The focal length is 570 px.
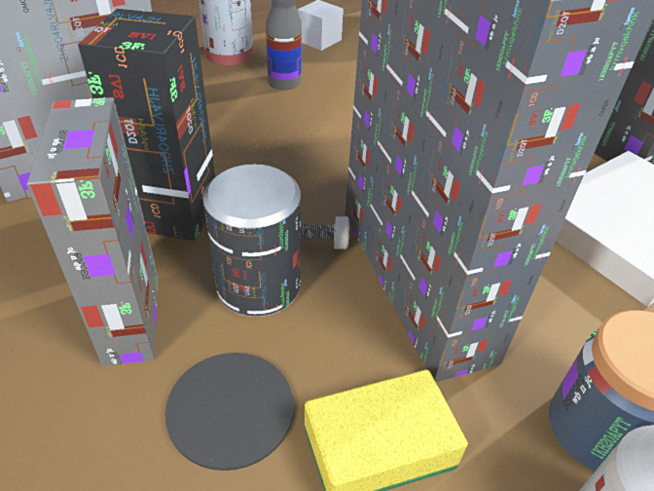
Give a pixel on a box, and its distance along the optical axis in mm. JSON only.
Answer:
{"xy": [97, 227], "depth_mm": 347}

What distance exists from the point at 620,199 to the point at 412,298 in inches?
10.24

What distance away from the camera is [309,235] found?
53.6 cm

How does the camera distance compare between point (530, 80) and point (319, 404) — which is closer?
point (530, 80)

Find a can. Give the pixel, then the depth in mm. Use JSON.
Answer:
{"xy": [254, 238], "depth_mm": 417}

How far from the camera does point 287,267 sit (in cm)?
45.6

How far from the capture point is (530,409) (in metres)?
0.434

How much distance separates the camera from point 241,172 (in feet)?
1.468

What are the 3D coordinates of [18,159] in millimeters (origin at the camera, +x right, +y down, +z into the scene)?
(-304, -85, 552)

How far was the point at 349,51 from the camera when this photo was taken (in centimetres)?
84.3

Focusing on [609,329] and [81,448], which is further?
[81,448]

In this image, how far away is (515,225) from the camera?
34.1cm

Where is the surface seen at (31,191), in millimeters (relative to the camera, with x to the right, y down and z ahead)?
(-169, -31, 321)

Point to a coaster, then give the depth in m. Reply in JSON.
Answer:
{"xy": [229, 411], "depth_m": 0.417}

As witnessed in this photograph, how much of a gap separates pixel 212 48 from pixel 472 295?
571 millimetres

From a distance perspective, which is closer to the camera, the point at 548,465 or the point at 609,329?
the point at 609,329

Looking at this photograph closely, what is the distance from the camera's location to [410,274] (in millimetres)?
448

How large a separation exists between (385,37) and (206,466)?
0.321 meters

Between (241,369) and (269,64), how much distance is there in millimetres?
447

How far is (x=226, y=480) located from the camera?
0.385 m
